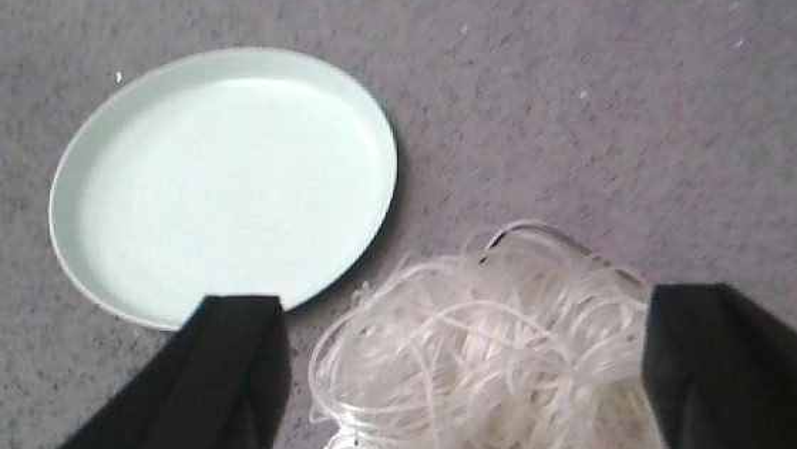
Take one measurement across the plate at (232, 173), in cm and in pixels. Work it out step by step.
Actual span ≈ 18.4 cm
Opposite edges: (48, 215), (395, 154)
Span in the image = sqrt((395 - 48)^2 + (215 - 154)^2) = 352 px
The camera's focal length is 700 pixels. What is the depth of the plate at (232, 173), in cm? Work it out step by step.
Distance from the camera = focal length * actual span / span in the image = 700 * 18.4 / 352 = 36.6 cm
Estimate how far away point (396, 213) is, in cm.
39.2
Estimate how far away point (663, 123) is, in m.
0.434
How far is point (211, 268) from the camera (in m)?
0.373
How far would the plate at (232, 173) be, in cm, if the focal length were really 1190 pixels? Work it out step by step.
Distance from the camera = focal length * actual span / span in the image = 1190 * 18.4 / 352 = 62.2 cm
